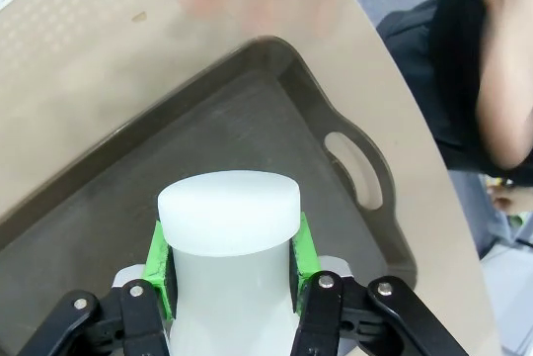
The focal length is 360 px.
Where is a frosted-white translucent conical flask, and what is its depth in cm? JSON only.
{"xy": [231, 222], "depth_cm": 11.1}
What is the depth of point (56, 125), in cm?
26.7
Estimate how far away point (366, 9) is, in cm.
120.0
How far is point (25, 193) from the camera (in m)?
0.26
